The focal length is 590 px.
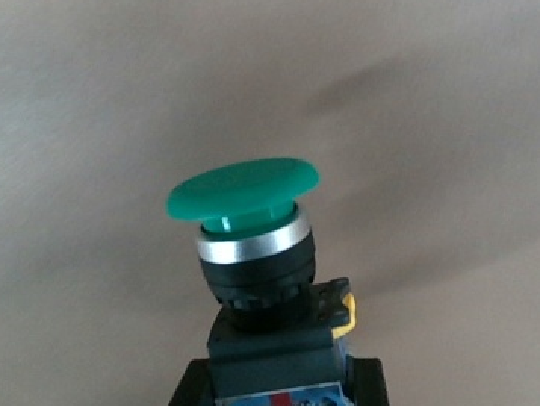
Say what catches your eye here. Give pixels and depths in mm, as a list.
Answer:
- button (263, 296): 149 mm

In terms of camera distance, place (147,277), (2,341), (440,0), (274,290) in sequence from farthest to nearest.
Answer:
1. (2,341)
2. (147,277)
3. (440,0)
4. (274,290)

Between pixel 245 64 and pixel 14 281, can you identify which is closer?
pixel 245 64

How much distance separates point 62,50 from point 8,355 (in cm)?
13.4

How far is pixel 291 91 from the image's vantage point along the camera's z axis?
199 mm

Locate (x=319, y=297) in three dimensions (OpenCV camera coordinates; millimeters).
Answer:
(14, 26, 164)

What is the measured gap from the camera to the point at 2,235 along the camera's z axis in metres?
0.234

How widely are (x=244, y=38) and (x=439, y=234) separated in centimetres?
9.9

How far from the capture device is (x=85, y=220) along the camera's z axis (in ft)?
0.747

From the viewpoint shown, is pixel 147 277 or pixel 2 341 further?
pixel 2 341

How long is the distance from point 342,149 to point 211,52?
0.183 feet

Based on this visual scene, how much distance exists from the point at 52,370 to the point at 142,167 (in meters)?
0.104

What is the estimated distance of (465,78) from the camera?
0.190 meters

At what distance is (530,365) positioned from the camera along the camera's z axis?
0.233 metres

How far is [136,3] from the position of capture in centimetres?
19.3

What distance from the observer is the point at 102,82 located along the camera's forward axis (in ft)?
0.674

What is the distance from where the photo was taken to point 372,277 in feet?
0.736

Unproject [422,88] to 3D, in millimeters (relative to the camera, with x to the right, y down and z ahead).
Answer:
(52, -39, 193)
